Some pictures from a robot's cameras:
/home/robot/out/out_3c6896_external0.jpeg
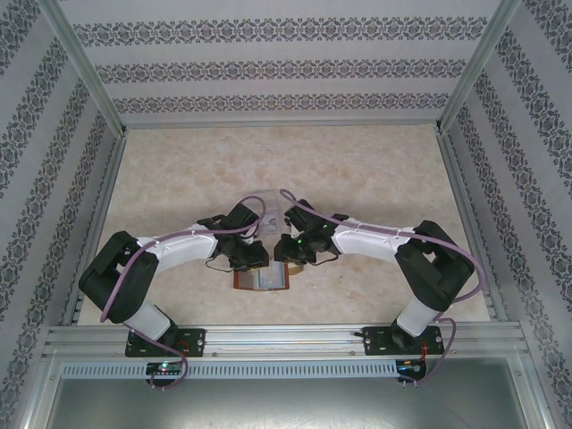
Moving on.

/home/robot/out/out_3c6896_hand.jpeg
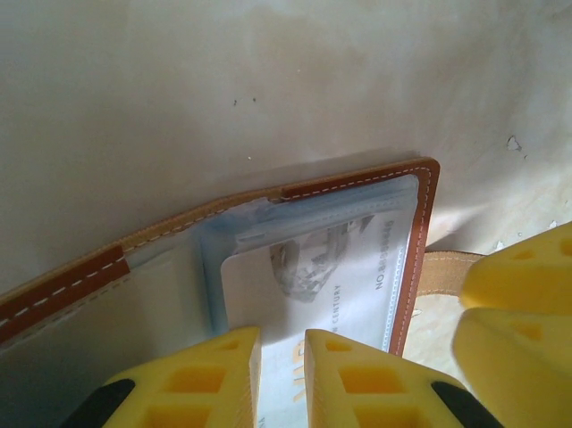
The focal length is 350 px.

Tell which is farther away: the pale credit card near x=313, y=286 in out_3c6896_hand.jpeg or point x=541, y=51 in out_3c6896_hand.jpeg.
Point x=541, y=51 in out_3c6896_hand.jpeg
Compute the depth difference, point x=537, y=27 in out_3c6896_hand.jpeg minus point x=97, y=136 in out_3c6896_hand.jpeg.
4.9 centimeters
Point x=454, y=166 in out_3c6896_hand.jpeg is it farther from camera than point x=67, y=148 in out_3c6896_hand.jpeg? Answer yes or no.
Yes
